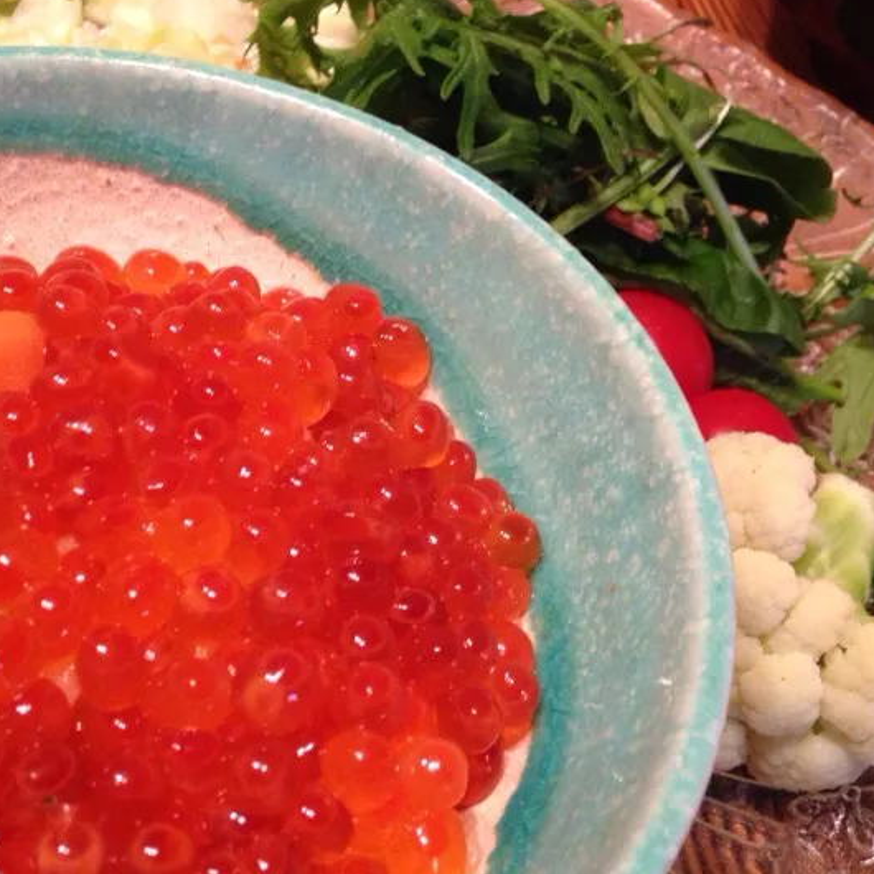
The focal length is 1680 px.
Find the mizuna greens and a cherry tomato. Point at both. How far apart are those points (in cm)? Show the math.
Mizuna greens: at (602, 154), depth: about 26.6 cm
Cherry tomato: at (739, 414), depth: about 26.0 cm
Offset in the image plane: about 4.6 cm
Depth offset = 26.6 - 26.0 = 0.6 cm
Straight-line distance = sqrt(offset in the image plane^2 + depth offset^2) = sqrt(4.6^2 + 0.6^2) = 4.6 cm
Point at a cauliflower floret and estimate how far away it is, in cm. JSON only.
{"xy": [850, 678], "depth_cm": 23.0}
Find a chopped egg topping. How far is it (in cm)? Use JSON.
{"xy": [142, 14], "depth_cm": 28.9}
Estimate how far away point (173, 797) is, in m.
0.178
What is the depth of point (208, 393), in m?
0.205
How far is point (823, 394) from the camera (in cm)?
27.0
